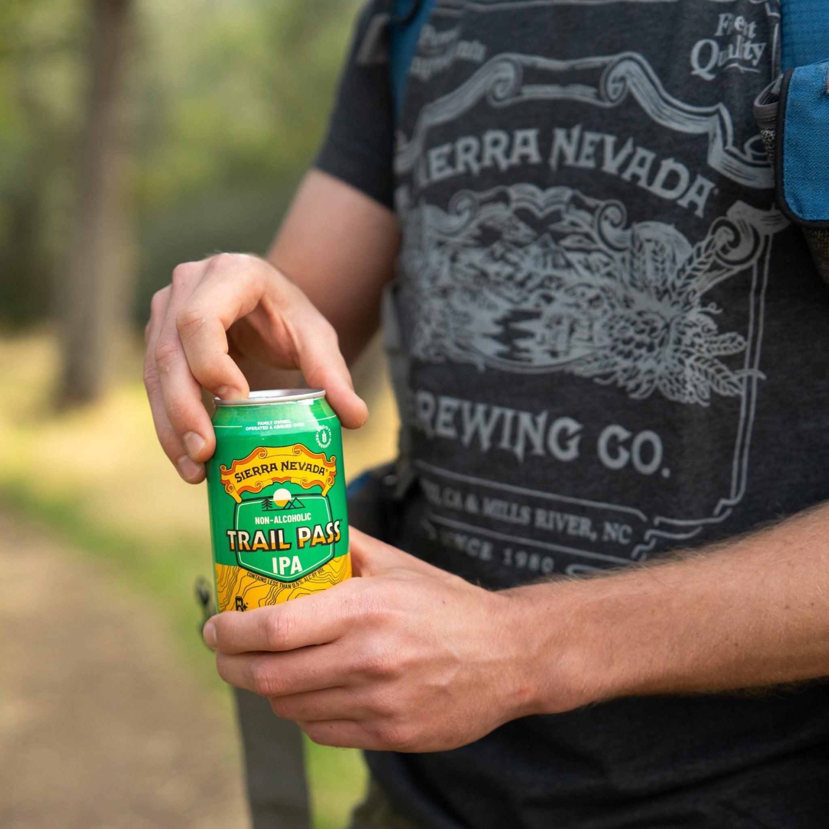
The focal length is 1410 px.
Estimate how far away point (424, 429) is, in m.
0.844
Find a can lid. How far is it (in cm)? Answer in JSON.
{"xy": [273, 397], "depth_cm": 68.2}
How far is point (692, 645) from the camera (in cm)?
68.0
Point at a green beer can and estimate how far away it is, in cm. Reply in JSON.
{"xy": [277, 498], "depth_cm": 66.6}
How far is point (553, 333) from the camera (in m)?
0.784
